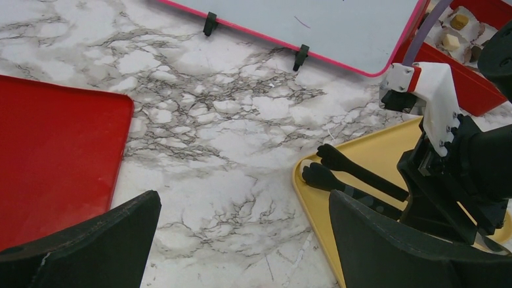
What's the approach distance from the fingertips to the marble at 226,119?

approx. 227 mm

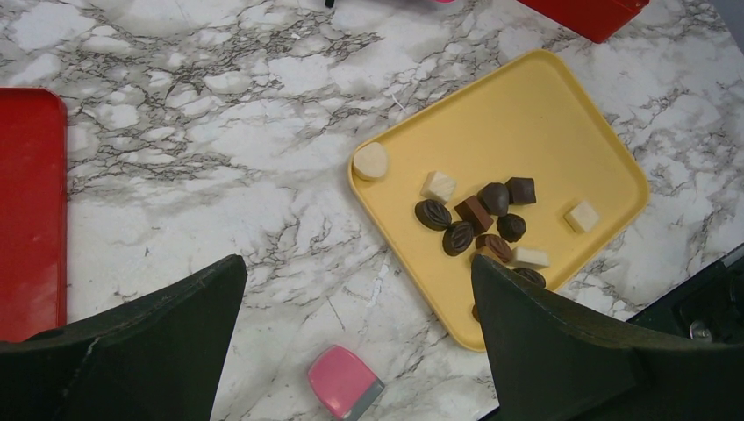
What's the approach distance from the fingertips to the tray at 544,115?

approx. 280 mm

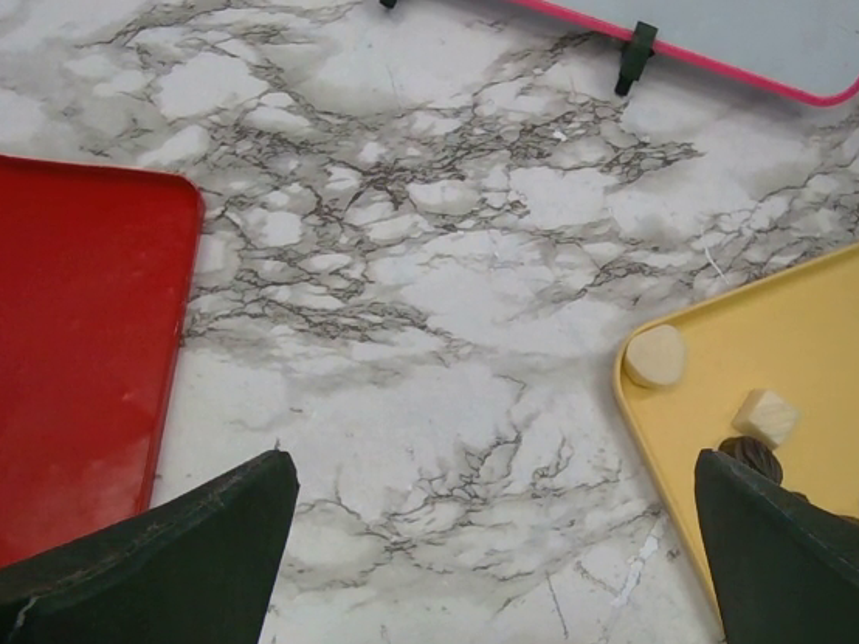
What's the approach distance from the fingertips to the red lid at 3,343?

approx. 137 mm

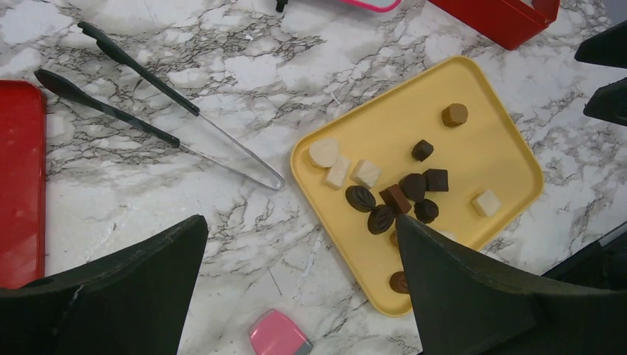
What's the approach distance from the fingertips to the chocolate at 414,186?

approx. 146 mm

